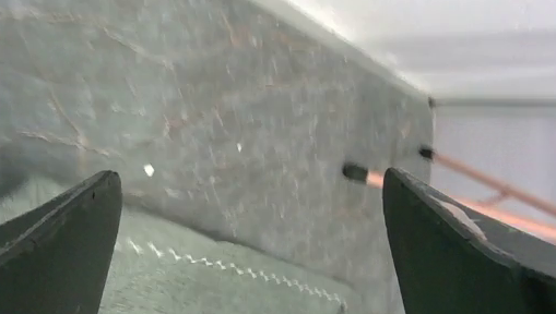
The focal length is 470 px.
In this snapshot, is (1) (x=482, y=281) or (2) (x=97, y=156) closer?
(1) (x=482, y=281)

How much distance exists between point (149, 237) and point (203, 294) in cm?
8.1

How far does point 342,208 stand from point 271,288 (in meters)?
0.153

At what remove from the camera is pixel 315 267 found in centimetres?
52.7

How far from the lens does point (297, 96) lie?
46.8 centimetres

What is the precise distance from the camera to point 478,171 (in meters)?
0.838

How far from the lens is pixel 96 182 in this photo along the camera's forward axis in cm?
12.8

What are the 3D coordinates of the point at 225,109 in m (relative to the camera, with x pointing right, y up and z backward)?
(-0.043, 0.039, -0.381)

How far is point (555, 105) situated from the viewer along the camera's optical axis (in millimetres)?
778

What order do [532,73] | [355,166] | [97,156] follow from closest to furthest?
[97,156] < [355,166] < [532,73]

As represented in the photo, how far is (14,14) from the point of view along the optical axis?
23.5 cm

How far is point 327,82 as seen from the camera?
1.695 feet

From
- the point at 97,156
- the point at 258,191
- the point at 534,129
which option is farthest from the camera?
the point at 534,129

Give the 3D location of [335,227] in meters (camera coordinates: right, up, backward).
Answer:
(0.066, -0.081, -0.560)

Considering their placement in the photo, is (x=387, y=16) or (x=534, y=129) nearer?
(x=387, y=16)

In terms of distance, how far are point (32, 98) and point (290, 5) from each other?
0.269m

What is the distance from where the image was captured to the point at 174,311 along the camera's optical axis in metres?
0.354

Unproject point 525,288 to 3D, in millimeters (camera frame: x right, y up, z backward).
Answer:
(37, -20, -74)

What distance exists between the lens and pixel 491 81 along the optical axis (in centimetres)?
70.8

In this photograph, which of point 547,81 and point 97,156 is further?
point 547,81

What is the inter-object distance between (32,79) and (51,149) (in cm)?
4.1

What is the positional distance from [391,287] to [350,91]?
12.87 inches

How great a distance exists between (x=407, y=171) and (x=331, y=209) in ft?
0.832
